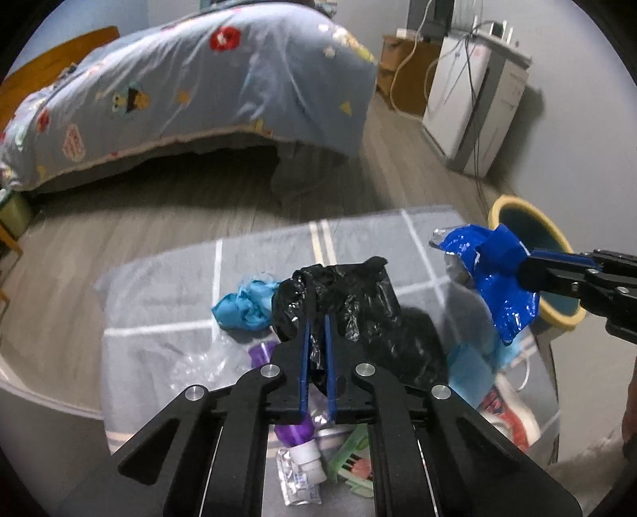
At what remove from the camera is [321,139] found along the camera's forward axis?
0.517 m

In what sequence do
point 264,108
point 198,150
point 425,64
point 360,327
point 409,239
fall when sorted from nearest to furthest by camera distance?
point 360,327 → point 409,239 → point 264,108 → point 198,150 → point 425,64

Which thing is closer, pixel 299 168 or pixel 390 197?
pixel 299 168

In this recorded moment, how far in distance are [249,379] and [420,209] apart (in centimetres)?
33.6

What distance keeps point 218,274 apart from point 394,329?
0.649ft

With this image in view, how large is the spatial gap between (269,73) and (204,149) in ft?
0.944

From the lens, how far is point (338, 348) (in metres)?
0.094

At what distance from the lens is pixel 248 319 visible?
0.702 ft

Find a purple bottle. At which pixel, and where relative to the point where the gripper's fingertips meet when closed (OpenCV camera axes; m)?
(295, 432), offset (-0.018, 0.094, 0.023)

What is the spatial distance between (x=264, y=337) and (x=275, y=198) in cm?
52.0

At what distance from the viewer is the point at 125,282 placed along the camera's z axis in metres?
0.235

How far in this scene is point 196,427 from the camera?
5.1cm

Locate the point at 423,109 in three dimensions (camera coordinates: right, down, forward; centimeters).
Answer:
(63.7, -93.7, 119.2)

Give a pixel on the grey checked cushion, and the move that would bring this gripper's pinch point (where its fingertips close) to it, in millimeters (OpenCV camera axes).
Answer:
(167, 278), offset (-175, -16, 116)

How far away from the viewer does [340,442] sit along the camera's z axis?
0.557 feet

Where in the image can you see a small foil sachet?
(299, 483)

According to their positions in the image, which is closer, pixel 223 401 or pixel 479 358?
pixel 223 401

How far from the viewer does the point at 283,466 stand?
0.151m

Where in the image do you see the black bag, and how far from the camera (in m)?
(350, 302), 0.144 m

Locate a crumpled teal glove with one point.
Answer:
[243,306]

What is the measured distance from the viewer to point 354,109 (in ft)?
1.534

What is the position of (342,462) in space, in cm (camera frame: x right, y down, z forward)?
(1.8, 15.0, 13.9)

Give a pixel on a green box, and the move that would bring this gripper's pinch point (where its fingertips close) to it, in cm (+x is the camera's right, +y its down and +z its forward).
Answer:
(350, 467), offset (2.4, 12.0, 0.5)
